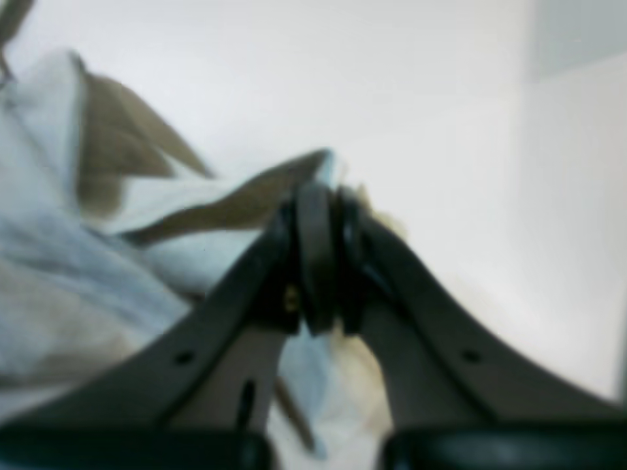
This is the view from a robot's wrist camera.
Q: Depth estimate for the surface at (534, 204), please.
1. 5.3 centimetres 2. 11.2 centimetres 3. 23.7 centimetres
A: 3
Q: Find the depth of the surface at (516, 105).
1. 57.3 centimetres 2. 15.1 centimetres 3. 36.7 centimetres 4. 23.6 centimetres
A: 4
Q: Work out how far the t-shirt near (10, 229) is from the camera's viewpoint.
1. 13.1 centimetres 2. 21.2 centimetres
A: 2
